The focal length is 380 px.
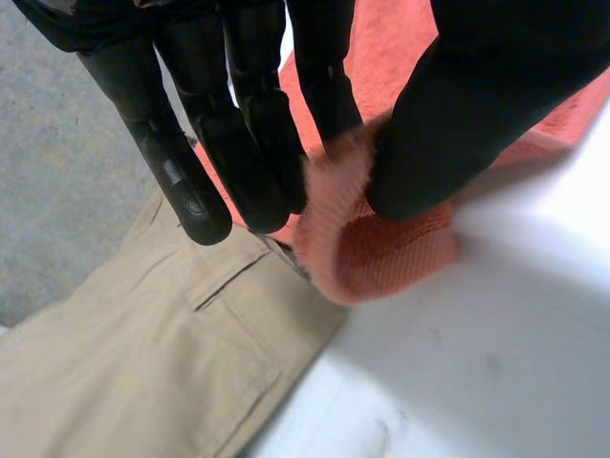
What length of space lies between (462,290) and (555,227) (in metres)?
0.04

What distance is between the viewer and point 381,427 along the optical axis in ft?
0.47

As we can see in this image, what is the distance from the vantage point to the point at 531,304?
130mm

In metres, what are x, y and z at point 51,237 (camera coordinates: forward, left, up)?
(0.565, 0.385, -0.013)

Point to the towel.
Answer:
(362, 243)

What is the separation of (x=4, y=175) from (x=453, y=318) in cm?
61.6

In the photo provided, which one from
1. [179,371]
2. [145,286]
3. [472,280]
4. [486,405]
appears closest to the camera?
[486,405]

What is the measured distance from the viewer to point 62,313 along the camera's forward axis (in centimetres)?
26.7

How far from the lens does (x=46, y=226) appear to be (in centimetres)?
55.8

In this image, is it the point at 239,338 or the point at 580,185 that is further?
the point at 239,338

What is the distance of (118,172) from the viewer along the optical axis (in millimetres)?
591

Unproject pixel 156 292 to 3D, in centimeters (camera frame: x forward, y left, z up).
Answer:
(23.8, 9.5, -4.0)

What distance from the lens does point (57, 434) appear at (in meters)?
0.17

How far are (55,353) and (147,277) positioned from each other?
70 mm

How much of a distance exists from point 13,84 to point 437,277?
60.4cm

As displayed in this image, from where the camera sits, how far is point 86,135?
557 mm

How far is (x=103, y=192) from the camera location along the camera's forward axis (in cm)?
58.6

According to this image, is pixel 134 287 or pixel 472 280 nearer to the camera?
pixel 472 280
